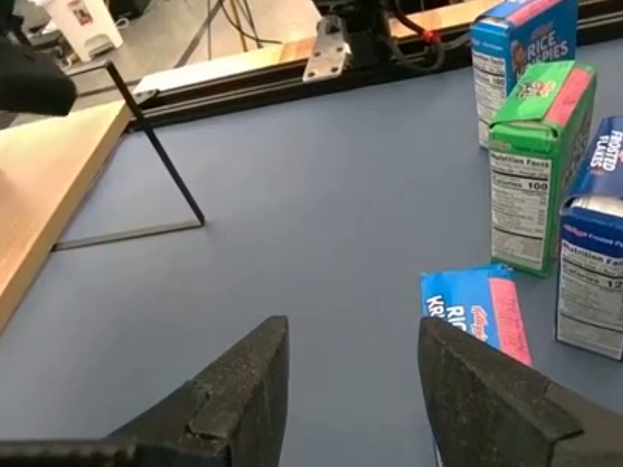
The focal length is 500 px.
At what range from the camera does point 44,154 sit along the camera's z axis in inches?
15.19

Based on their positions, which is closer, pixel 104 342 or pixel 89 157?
pixel 89 157

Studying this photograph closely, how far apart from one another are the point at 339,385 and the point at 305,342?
0.155 feet

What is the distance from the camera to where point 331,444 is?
30.8 centimetres

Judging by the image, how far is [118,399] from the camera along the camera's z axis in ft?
1.257

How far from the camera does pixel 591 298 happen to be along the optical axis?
26.4 cm

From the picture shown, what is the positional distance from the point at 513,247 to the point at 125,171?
48.2cm

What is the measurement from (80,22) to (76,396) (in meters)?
3.801

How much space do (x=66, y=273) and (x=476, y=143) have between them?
17.04 inches

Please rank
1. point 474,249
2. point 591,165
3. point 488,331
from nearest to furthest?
1. point 488,331
2. point 591,165
3. point 474,249

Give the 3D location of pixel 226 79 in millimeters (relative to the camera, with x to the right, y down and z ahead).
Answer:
(-119, -214, 708)

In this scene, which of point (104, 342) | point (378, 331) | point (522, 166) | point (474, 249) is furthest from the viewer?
point (104, 342)

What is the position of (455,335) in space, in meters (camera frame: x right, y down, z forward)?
(0.027, 0.019, 0.094)

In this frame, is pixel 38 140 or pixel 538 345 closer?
pixel 538 345

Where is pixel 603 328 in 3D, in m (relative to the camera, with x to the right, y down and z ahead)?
(0.162, 0.053, 0.276)

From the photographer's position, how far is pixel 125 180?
0.620m

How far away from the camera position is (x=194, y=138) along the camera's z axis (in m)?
0.642

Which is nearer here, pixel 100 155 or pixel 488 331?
pixel 488 331

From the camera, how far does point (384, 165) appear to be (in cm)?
49.3

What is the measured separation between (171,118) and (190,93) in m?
0.054

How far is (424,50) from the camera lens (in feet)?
1.953

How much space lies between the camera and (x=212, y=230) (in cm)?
49.9

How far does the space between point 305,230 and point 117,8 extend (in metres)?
4.241
